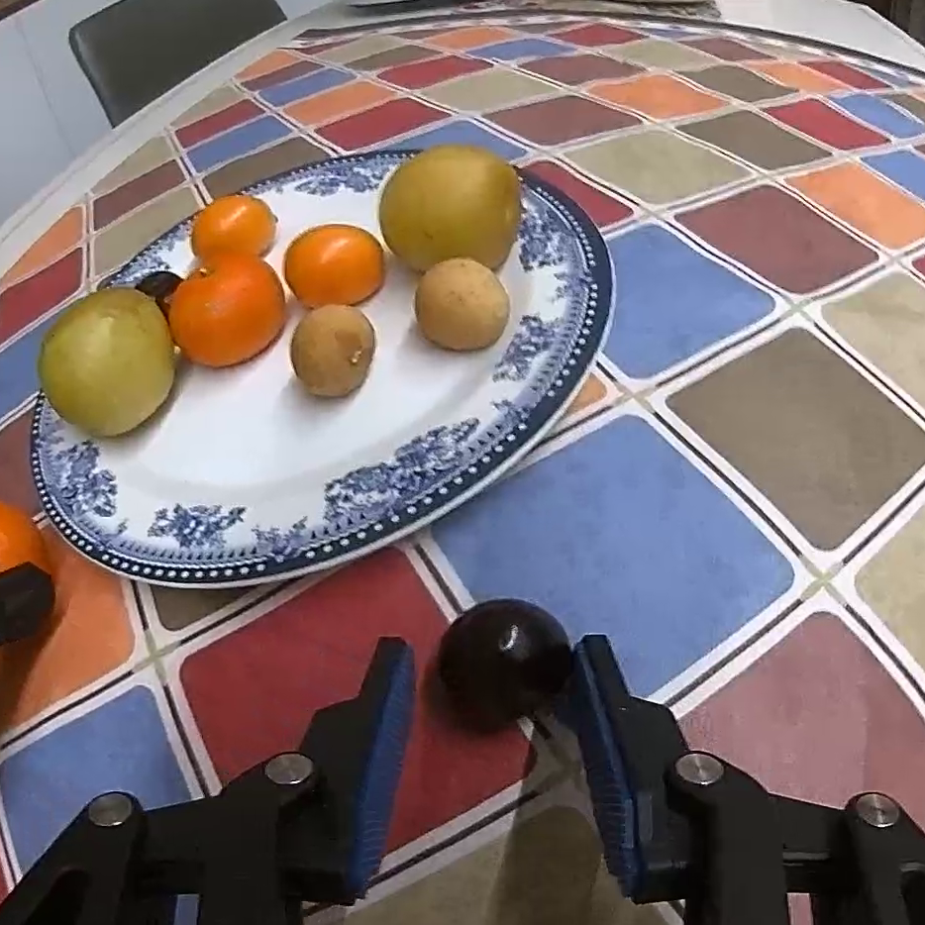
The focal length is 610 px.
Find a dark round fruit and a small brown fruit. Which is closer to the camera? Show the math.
Dark round fruit: at (501, 655), depth ≈ 11.3 cm
Small brown fruit: at (331, 346), depth ≈ 16.3 cm
Comparison: 11.3 < 16.3
Answer: dark round fruit
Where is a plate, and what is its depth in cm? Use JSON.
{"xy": [254, 480], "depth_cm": 16.3}
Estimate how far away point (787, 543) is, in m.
0.14
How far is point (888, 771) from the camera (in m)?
0.10
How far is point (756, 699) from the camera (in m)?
0.12
